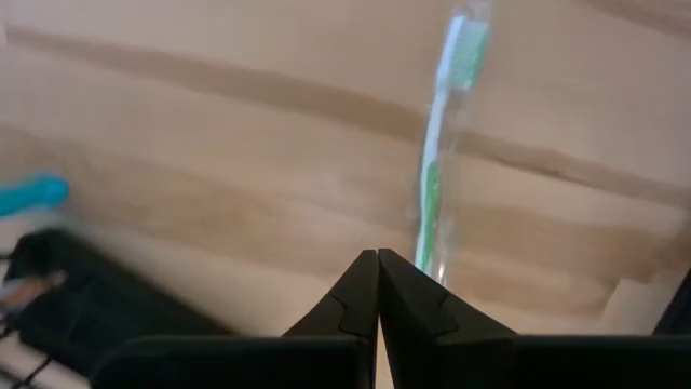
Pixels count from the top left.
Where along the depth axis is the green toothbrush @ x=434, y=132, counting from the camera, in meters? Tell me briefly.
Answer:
The green toothbrush @ x=434, y=132 sits 0.182 m from the camera.
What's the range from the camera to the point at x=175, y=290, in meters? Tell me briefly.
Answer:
In camera coordinates, the point at x=175, y=290 has a depth of 0.218 m.
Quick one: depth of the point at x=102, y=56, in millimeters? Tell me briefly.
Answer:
The estimated depth of the point at x=102, y=56 from the camera is 182 mm.
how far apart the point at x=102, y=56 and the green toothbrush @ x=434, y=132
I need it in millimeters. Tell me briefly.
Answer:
distance from the point at x=102, y=56 to the green toothbrush @ x=434, y=132 is roughly 179 mm
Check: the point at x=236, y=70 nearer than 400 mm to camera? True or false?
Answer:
True
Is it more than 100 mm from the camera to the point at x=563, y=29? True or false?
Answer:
True
